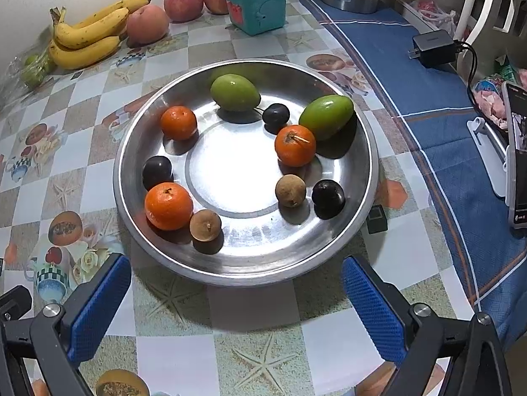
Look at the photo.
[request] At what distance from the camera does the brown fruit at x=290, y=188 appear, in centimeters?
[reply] 20.0 cm
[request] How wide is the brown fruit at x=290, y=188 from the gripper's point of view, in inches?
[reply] 1.0 in
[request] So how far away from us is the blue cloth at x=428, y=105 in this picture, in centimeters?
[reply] 25.2 cm
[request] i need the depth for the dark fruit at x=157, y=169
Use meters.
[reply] 0.229 m
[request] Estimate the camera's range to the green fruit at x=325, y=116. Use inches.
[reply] 8.4 in
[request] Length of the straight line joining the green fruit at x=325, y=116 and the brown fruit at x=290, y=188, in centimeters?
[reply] 7.5 cm
